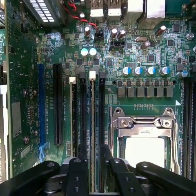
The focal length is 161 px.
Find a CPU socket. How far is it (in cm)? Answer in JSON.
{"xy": [143, 139], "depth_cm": 17.6}
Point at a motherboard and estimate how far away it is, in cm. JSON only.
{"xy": [147, 57], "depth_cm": 17.8}
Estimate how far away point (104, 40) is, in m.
0.18
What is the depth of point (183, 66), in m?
0.18
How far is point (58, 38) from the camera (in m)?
0.18
